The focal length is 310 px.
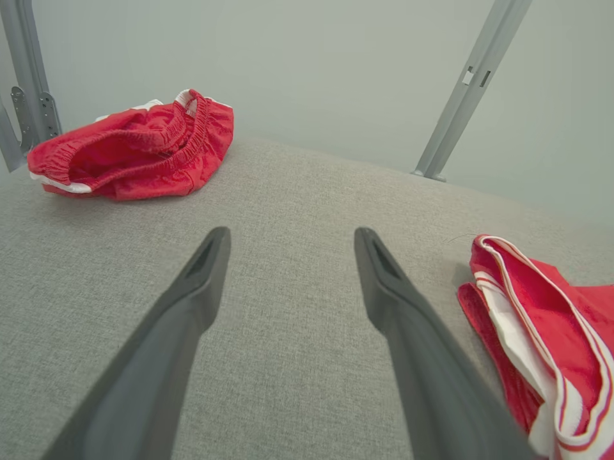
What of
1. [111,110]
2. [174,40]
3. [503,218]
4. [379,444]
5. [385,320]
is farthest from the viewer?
[111,110]

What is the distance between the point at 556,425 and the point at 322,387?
12.9cm

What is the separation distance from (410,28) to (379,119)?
0.604 ft

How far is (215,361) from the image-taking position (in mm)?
185

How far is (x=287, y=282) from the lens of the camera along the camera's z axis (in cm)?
24.1

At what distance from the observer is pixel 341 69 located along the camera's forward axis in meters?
0.65

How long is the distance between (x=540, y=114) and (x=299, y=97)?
0.54 metres

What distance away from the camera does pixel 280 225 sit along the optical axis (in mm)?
288

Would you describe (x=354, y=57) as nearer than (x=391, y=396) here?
No

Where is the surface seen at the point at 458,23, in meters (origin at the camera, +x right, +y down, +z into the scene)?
(0.296, -0.401, 0.603)

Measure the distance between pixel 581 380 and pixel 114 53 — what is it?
87.6 cm

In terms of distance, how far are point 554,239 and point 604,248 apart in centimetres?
8.2

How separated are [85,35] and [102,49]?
42mm

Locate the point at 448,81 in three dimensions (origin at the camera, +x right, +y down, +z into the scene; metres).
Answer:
(0.301, -0.316, 0.668)

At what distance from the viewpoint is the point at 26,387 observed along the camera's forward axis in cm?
15.2

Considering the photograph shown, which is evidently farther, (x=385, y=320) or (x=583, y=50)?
(x=583, y=50)

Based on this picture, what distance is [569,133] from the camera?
72.9 cm

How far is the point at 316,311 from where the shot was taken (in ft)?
0.74

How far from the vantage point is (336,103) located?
0.70m

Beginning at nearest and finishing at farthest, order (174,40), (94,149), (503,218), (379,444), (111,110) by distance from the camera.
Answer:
(379,444) → (94,149) → (503,218) → (174,40) → (111,110)

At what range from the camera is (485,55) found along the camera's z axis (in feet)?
2.09

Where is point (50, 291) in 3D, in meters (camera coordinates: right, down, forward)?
(-0.169, 0.041, 0.190)
